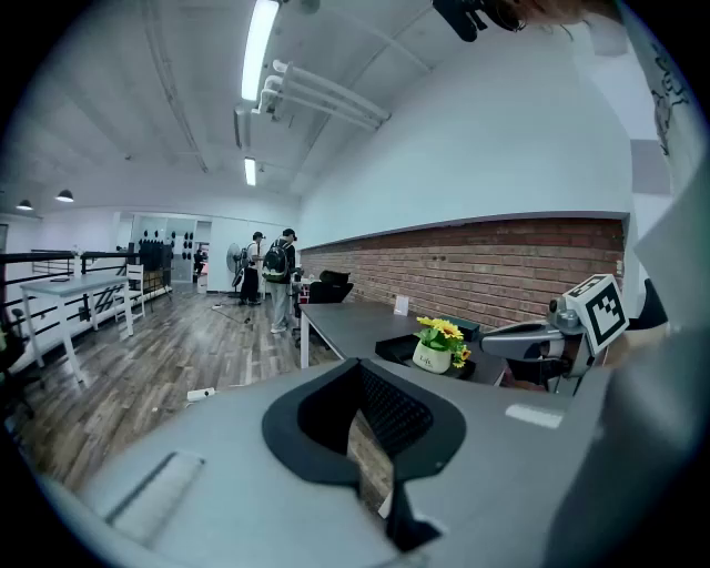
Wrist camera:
Which is the far one, the surface at [247, 227] or the potted flower near [438, 344]?

The surface at [247, 227]

What is the depth value of the surface at [486, 195], in centimetres? Round it. Write numbers in words.

Seventy-one centimetres

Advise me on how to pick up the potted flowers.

Grip the pot gently, keep it upright

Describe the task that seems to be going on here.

A robot or gripper setup seems to be working at a table, but the exact task isn't clear.

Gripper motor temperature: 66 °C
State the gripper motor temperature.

66 °C

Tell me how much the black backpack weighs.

Can't tell from the photo

